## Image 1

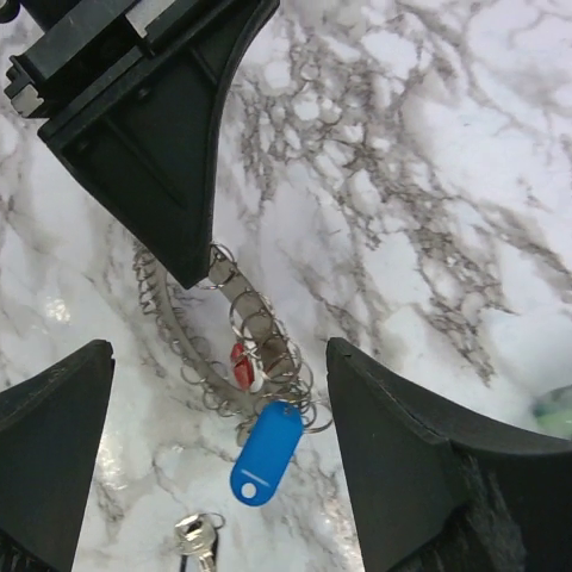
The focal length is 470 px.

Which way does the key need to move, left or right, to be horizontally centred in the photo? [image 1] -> right
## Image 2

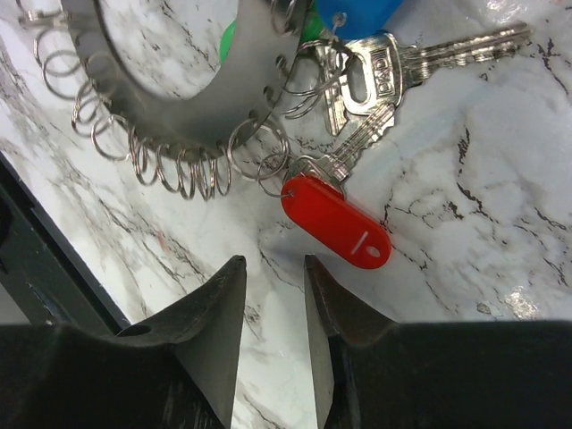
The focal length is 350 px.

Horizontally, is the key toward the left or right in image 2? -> right
